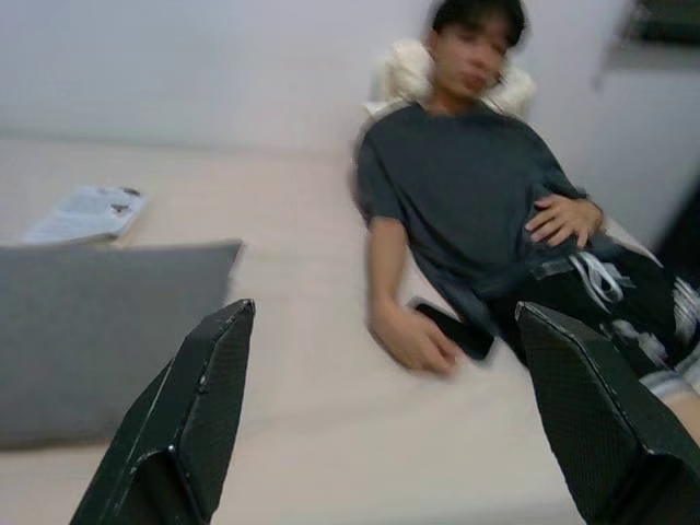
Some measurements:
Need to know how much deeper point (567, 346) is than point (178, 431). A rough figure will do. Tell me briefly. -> Close to 20 mm.
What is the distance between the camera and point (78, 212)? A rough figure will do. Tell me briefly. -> Roughly 784 mm from the viewpoint.
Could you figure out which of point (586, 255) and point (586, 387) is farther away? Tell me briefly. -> The farther one is point (586, 255).
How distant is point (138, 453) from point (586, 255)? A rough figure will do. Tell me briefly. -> approx 779 mm
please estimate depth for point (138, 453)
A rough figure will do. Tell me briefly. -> 66 mm or so.
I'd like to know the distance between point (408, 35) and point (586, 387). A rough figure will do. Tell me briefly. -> ~1050 mm
